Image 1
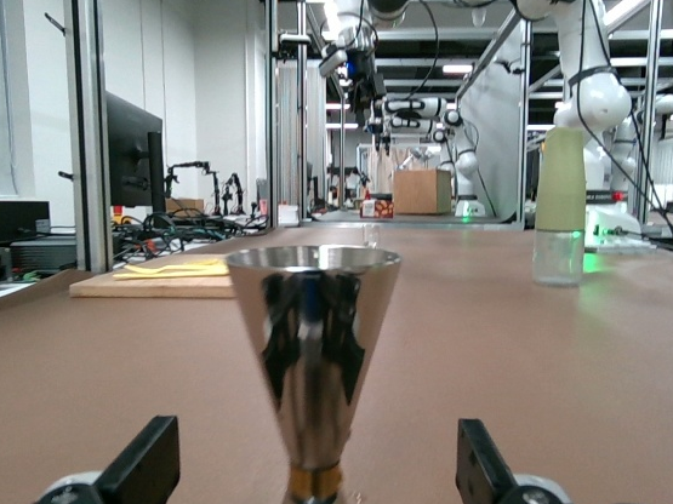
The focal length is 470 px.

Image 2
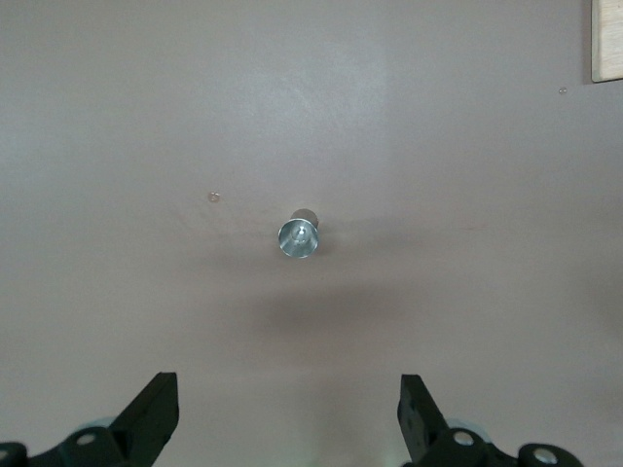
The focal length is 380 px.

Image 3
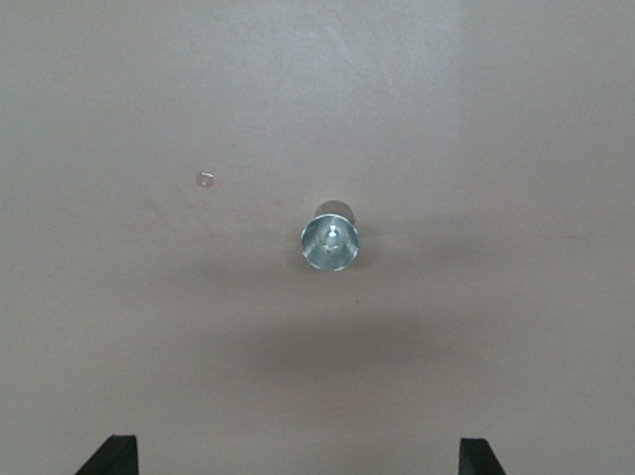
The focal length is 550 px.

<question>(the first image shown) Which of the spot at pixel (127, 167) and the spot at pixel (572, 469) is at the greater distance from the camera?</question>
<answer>the spot at pixel (127, 167)</answer>
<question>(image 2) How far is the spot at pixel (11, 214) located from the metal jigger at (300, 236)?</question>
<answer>approx. 0.453 m</answer>
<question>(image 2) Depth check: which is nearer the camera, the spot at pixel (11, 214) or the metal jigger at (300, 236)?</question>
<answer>the metal jigger at (300, 236)</answer>
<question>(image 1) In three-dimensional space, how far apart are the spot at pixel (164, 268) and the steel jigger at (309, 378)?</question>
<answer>approx. 0.607 m</answer>
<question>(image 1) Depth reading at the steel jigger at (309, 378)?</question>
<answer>approx. 0.141 m</answer>
